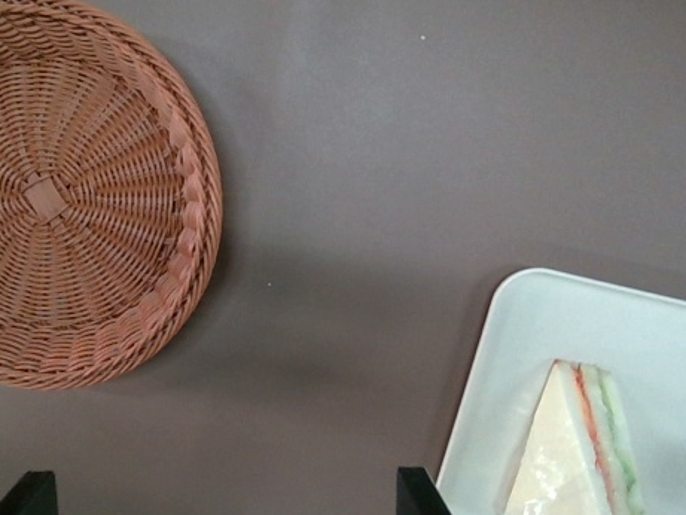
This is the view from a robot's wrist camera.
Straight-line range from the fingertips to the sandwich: 36.2 cm.
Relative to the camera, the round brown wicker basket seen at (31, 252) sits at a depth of 47.3 cm.
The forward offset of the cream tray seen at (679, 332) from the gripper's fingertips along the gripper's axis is 27.5 cm.
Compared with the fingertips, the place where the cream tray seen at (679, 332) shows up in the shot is higher.
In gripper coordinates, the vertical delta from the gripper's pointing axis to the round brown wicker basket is 1.2 cm up.
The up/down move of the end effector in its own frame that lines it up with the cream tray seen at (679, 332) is 4.6 cm down.
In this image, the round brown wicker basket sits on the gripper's left.
